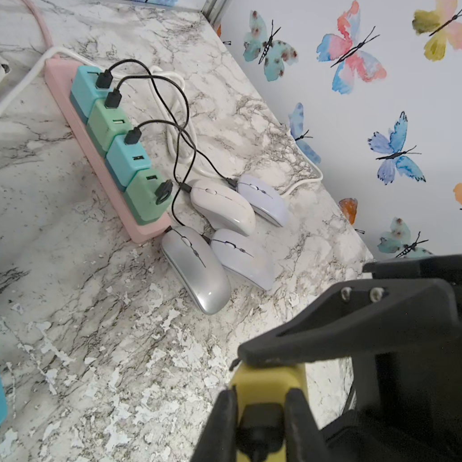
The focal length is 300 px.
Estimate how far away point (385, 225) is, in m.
0.723
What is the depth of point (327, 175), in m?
0.755
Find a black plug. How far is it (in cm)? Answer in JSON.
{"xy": [113, 98], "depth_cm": 31.1}
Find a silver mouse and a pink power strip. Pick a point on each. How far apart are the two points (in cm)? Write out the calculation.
Silver mouse: at (185, 248), depth ≈ 36.6 cm
Pink power strip: at (59, 70), depth ≈ 35.7 cm
Difference in the image plane ≈ 24.6 cm
Depth difference = 36.6 - 35.7 = 0.9 cm
Total distance = sqrt(difference in the image plane^2 + depth difference^2) = sqrt(24.6^2 + 0.9^2) = 24.6 cm
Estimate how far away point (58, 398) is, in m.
0.254
